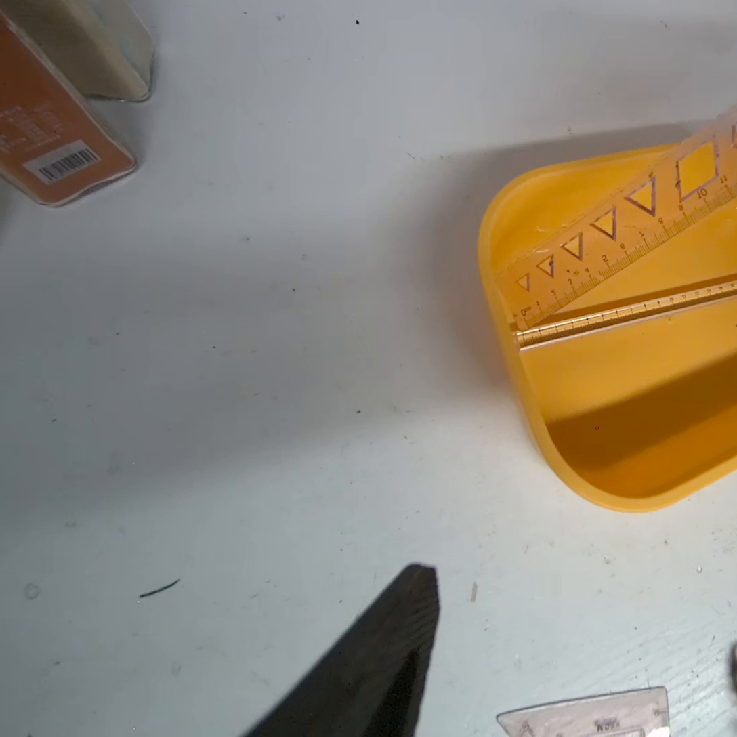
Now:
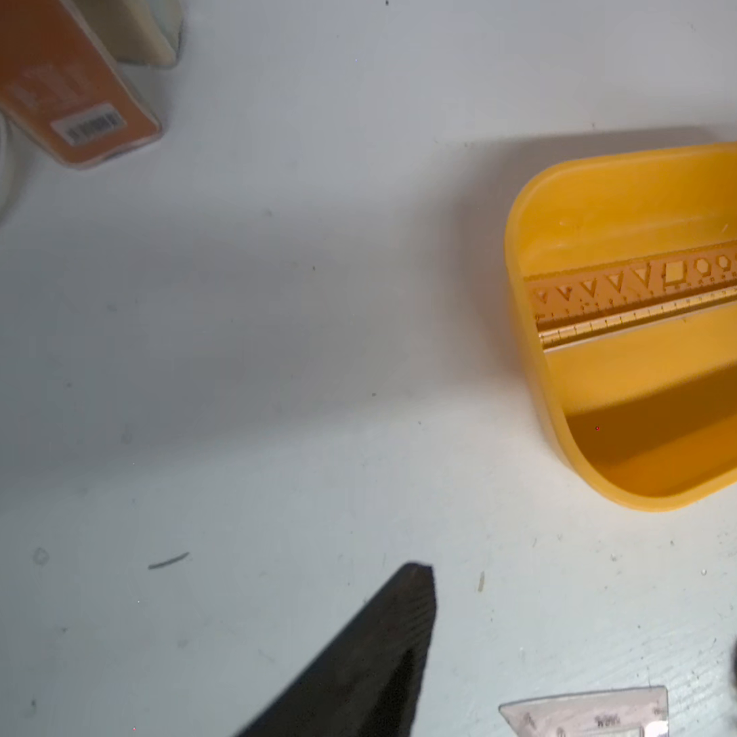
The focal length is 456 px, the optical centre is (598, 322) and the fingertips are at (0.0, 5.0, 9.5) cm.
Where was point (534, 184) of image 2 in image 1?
[508, 191]
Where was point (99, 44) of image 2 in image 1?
[66, 83]
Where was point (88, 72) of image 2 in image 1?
[57, 111]
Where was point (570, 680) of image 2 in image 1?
[567, 686]
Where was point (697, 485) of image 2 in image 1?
[685, 482]
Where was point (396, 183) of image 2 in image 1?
[371, 201]
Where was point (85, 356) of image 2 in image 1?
[69, 391]
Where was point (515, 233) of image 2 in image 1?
[489, 241]
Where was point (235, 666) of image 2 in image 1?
[228, 689]
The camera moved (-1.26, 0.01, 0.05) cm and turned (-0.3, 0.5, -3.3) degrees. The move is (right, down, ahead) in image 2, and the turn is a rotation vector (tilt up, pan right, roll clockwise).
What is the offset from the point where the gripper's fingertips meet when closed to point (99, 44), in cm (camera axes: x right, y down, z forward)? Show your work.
Same point in image 1: (66, 83)
Lens distortion: small
Corrected for the turn = (66, 83) rotated by (0.3, -0.5, 3.3) degrees = (70, 47)
Disparity in x = 70 - 99 = -29 px
Pixels from centre = 70 - 598 = -528 px
Depth = (focal length · move right - pixels from centre · move ahead) / disparity = (456 · (-1.26) - (-528) · 0.05) / (-29) = (-574.56 - (-26.4)) / (-29) = -548.16 / (-29) = 18.9 cm
Right of the camera ≈ -20.7 cm
Down from the camera ≈ -10.8 cm
From the fingertips = (right, down, depth) - fingertips = (-20.7, -10.8, 18.9) - (0.0, 5.0, 9.5) = (-20.7, -15.8, 9.4) cm
Would the fingertips close on that exact spot? no
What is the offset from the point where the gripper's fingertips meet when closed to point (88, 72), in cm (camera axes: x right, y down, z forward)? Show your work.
Same point in image 1: (57, 111)
Lens distortion: small
Corrected for the turn = (57, 111) rotated by (0.3, -0.5, 3.3) degrees = (59, 75)
Disparity in x = 59 - 88 = -29 px
Pixels from centre = 59 - 598 = -539 px
Depth = (focal length · move right - pixels from centre · move ahead) / disparity = (456 · (-1.26) - (-539) · 0.05) / (-29) = (-574.56 - (-26.95)) / (-29) = -547.61 / (-29) = 18.9 cm
Right of the camera ≈ -21.2 cm
Down from the camera ≈ -9.7 cm
From the fingertips = (right, down, depth) - fingertips = (-21.2, -9.7, 18.9) - (0.0, 5.0, 9.5) = (-21.2, -14.7, 9.4) cm
Would the fingertips close on that exact spot? no
